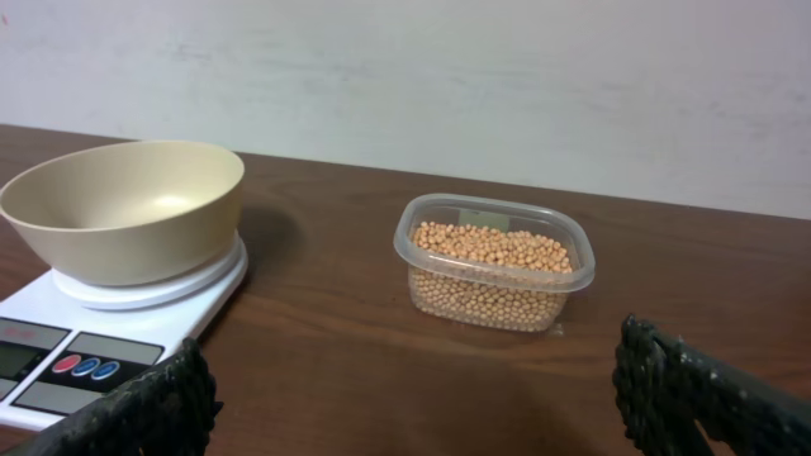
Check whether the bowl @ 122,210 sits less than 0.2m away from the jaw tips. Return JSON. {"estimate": false}
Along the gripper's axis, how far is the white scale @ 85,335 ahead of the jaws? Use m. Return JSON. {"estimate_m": 0.156}
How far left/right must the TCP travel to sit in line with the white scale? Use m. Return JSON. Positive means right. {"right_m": -0.225}
